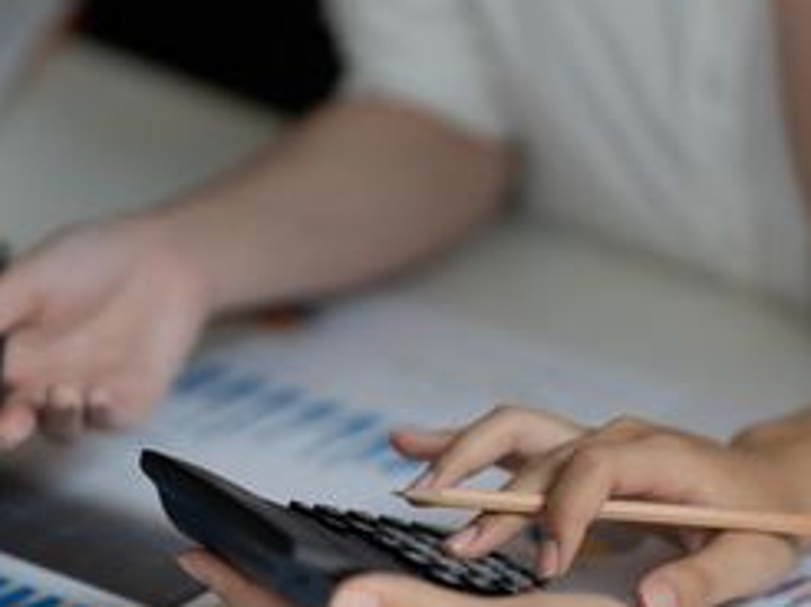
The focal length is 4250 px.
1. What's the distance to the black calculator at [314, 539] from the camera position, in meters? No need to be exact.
1.50 meters
